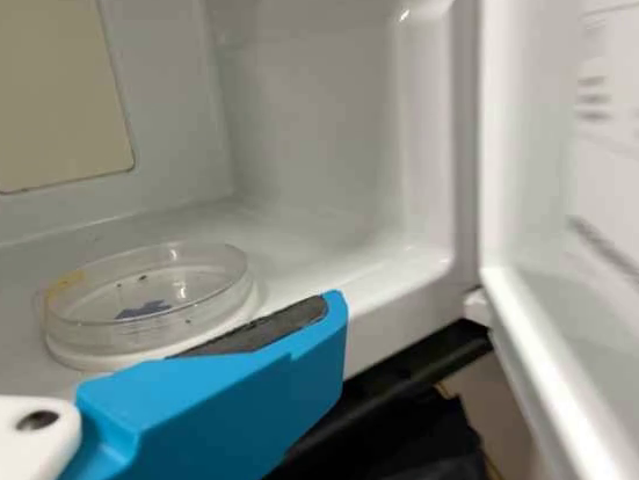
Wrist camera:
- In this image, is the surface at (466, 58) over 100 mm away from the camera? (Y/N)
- Y
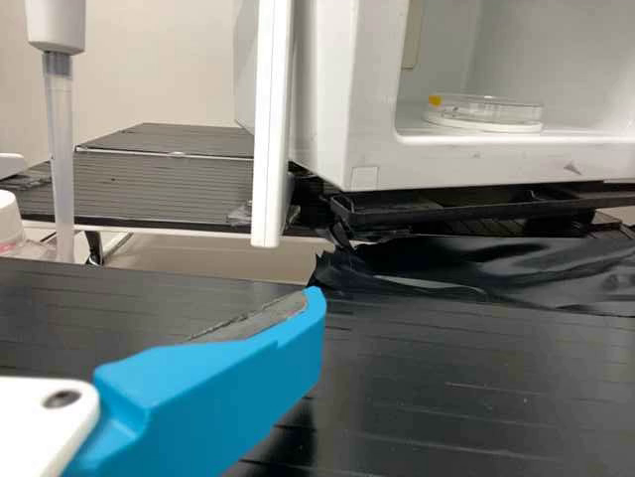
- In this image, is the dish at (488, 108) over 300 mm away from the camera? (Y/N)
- Y
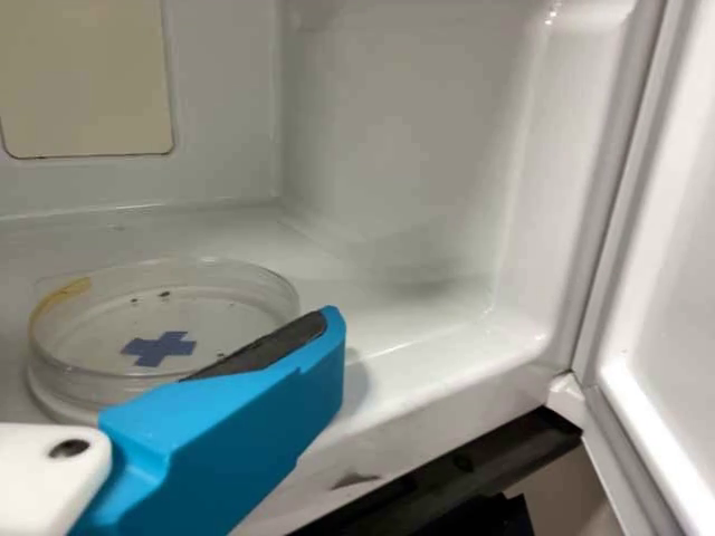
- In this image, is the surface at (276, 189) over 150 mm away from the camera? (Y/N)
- Y
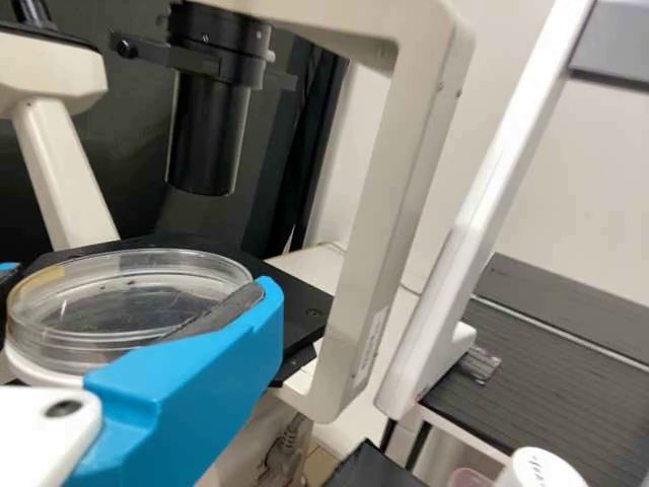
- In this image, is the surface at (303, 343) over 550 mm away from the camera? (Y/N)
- N
